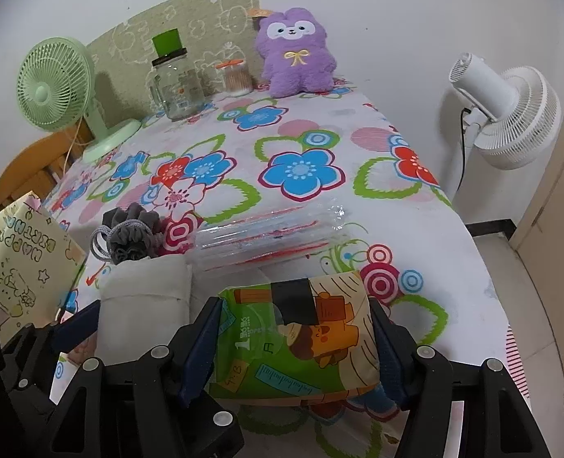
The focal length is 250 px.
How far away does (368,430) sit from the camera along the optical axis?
8.8 centimetres

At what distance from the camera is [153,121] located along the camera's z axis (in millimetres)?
502

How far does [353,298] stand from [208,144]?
0.969ft

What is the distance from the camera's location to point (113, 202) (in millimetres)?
276

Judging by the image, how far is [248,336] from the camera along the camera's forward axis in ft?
0.32

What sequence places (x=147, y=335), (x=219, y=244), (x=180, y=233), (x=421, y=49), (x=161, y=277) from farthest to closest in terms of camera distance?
(x=421, y=49) > (x=180, y=233) > (x=219, y=244) > (x=161, y=277) > (x=147, y=335)

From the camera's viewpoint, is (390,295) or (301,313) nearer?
(301,313)

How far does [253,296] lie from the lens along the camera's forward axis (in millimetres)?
111

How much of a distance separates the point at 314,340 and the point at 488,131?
60.8cm

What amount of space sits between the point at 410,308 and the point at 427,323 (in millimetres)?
14

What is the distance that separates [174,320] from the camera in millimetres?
131

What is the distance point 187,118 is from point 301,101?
0.23 meters

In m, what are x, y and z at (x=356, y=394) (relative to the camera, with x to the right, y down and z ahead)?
(0.029, 0.066, 0.081)

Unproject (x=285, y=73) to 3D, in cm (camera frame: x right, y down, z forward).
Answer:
(0.3, -27.3, 38.2)

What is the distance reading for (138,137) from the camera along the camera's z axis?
0.45m

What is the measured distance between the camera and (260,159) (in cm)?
26.5

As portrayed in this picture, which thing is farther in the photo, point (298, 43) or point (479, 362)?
point (298, 43)

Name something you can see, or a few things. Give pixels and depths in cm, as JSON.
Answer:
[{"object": "flower-patterned desk", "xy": [307, 170], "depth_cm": 23.6}]
